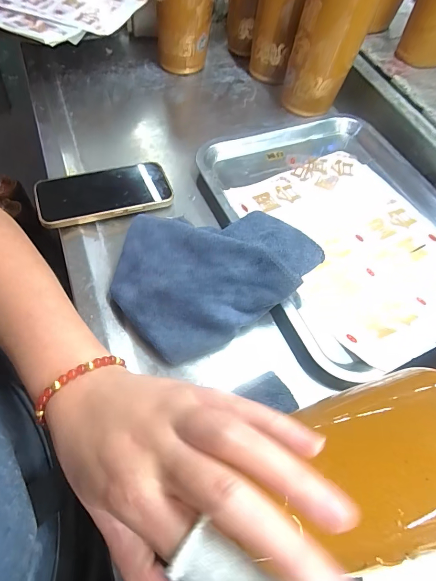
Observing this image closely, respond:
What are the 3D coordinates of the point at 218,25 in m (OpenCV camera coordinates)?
(-0.010, -0.510, 0.727)

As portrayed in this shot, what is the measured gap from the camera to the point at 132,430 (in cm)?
15.0

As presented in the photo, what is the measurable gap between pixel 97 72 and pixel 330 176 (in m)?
0.42

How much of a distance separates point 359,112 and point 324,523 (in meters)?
0.56

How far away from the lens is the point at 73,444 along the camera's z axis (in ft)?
0.52

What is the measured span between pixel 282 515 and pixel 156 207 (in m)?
0.36

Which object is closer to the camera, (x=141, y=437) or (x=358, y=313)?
(x=141, y=437)

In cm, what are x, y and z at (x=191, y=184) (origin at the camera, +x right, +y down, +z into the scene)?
(-4.0, -13.5, 45.7)

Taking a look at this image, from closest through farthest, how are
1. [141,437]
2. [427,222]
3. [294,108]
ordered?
[141,437] < [427,222] < [294,108]

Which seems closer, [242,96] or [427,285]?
[427,285]

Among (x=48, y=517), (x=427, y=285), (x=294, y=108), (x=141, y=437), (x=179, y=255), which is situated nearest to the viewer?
(x=141, y=437)

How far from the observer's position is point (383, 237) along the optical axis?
0.44 meters

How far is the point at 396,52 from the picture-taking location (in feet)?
2.11

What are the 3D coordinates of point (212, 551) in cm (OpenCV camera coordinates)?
(-0.2, 10.2, 11.8)

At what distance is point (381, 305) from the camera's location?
379 millimetres

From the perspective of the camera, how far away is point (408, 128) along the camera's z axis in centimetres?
51.3

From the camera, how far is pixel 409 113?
0.52 meters

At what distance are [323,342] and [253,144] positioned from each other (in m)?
0.30

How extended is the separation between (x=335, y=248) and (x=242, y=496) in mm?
346

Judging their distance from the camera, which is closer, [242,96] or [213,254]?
[213,254]

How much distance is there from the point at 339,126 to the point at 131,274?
398 millimetres

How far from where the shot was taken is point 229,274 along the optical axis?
31.0 centimetres

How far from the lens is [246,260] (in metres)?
0.31
